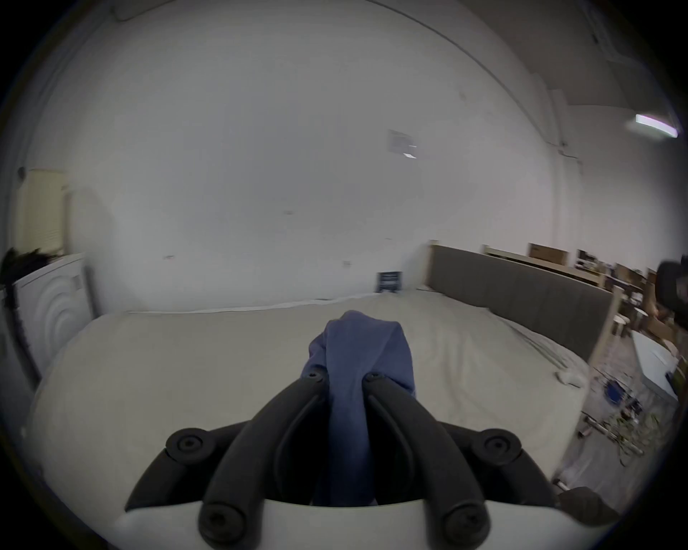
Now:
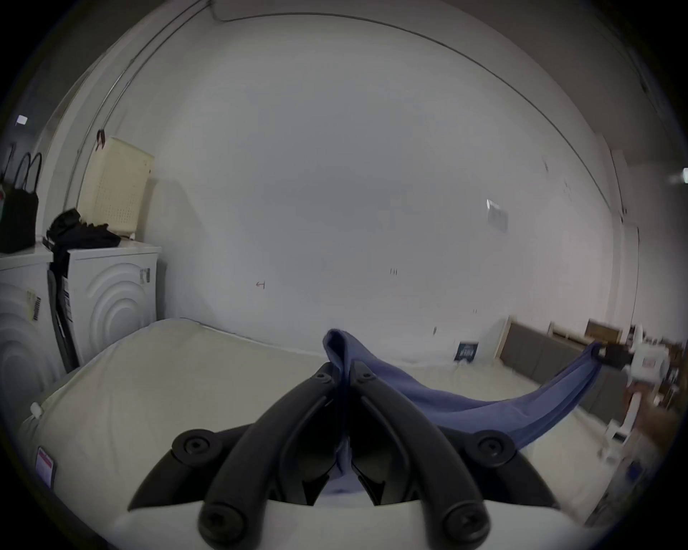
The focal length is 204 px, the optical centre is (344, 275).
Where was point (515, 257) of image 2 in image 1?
[426, 183]
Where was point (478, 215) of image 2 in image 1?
[377, 145]
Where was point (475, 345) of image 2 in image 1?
[397, 274]
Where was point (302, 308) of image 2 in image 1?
[209, 268]
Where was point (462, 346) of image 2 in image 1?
[381, 276]
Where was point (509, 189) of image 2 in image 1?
[413, 119]
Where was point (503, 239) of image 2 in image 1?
[410, 166]
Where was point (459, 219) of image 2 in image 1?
[354, 151]
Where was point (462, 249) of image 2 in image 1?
[361, 179]
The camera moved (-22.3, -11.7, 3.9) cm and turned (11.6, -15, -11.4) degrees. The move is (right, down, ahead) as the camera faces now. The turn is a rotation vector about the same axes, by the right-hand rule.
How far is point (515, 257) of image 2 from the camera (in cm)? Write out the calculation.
Match in image 1: (426, 183)
Lens distortion: too large to triangulate
Estimated depth: about 113.3 cm
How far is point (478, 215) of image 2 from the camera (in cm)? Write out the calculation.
Match in image 1: (377, 145)
Lens distortion: too large to triangulate
Estimated depth: about 106.6 cm
